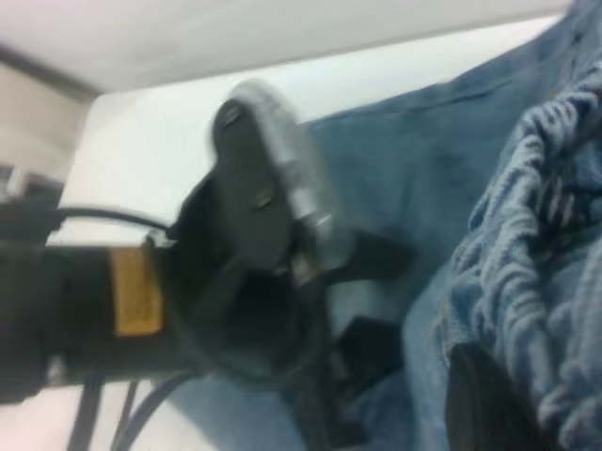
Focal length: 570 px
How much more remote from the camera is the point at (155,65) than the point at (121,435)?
around 18.7 centimetres
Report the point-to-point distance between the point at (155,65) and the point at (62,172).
around 29.7 centimetres
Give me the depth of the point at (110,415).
around 55.3 centimetres
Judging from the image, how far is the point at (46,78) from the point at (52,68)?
around 5.9 centimetres
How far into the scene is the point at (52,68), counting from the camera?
around 84.8 centimetres
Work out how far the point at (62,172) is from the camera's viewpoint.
around 91.0 centimetres
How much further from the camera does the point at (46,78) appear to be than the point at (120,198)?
around 21.4 centimetres
